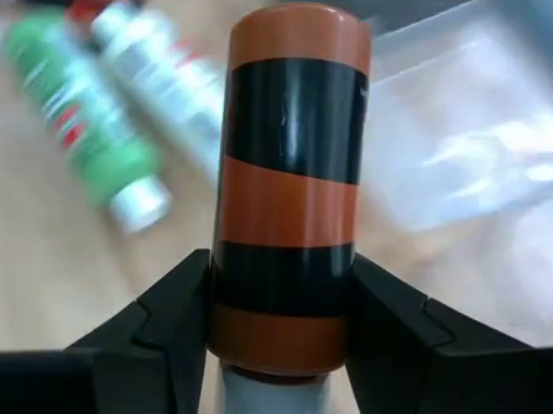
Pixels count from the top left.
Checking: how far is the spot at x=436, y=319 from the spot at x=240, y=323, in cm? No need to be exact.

4 centimeters

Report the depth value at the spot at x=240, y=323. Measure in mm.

85 millimeters

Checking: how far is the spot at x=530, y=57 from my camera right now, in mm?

379 millimeters

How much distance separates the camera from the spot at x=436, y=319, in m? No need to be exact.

0.07 meters

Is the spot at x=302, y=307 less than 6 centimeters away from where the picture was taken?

no

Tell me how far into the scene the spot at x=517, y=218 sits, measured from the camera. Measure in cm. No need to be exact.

32 centimeters

